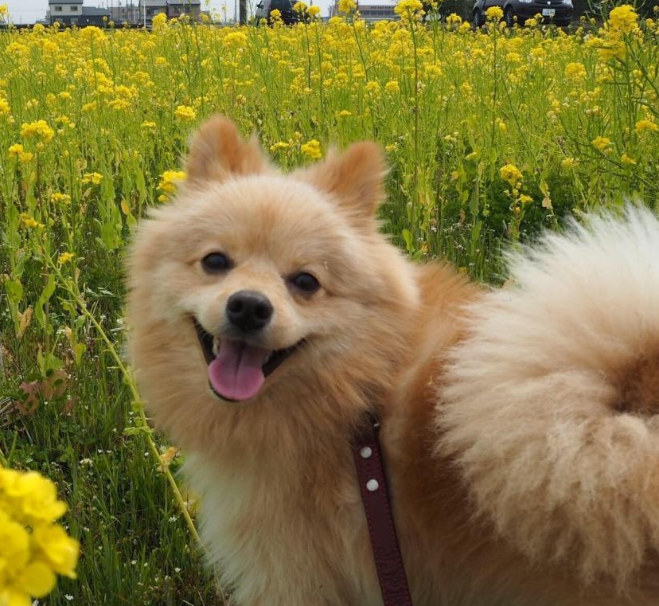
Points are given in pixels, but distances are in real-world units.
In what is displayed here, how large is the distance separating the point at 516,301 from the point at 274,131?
3918 mm

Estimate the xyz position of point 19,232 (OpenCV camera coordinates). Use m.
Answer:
(-1.91, -0.44, 4.26)

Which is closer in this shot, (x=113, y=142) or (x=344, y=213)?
(x=344, y=213)

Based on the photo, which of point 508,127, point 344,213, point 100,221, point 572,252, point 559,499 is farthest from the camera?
point 508,127

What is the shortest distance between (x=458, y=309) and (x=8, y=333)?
2.42 meters

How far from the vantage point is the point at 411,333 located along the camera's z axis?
189 centimetres

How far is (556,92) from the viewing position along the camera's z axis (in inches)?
242

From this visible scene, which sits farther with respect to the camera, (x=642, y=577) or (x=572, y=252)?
(x=572, y=252)

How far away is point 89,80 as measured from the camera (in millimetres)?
5578

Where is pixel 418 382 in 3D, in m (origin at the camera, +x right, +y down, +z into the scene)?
(0.22, 0.20, 1.76)

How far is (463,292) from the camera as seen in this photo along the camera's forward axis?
2.03 metres

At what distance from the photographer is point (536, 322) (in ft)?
4.92

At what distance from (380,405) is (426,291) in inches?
15.5

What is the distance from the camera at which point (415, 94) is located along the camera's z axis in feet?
13.2

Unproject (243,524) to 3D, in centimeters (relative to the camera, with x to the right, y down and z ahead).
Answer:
(-22, 56, 179)

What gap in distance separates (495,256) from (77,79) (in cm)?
384

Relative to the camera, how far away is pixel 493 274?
322 centimetres

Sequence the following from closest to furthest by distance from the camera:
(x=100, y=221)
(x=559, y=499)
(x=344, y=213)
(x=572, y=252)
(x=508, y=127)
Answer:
(x=559, y=499) → (x=572, y=252) → (x=344, y=213) → (x=100, y=221) → (x=508, y=127)

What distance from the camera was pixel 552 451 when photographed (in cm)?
132

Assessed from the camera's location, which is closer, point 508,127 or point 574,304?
point 574,304

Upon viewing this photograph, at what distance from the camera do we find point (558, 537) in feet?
4.43

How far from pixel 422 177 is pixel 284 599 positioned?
2.65 meters

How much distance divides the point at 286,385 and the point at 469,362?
50cm
